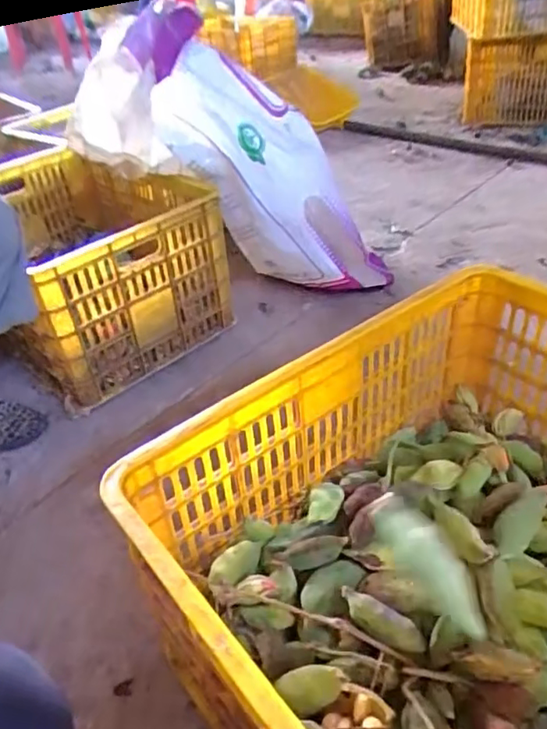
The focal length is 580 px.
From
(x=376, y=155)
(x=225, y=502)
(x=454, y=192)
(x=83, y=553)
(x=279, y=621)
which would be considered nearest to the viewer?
(x=279, y=621)

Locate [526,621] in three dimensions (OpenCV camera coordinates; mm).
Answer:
(233, 237, 534)

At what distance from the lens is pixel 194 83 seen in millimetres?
1093

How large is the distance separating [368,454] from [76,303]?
0.552 metres

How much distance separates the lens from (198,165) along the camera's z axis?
111.3cm

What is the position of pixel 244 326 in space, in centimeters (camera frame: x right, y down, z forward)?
(-6.3, -8.3, 126.1)

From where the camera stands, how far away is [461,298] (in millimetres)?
815

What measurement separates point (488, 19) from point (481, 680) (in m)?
2.244

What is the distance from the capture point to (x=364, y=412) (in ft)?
2.597

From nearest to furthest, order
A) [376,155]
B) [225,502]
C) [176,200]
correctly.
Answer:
[225,502] → [176,200] → [376,155]

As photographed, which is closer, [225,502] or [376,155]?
[225,502]

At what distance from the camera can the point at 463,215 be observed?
1.627 meters

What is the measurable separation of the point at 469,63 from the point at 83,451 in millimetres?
2200

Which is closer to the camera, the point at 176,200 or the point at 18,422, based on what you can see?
the point at 18,422

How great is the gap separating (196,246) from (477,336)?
1.818 feet

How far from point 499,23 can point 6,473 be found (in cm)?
212.8

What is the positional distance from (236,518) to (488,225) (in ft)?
4.153

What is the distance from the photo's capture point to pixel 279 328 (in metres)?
1.261

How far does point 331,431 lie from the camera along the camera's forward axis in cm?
74.3

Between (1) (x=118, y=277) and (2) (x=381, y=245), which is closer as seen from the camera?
(1) (x=118, y=277)

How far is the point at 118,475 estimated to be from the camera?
0.549m

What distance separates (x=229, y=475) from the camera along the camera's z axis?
0.657 metres

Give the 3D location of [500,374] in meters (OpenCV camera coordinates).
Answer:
(0.335, 0.015, 0.858)
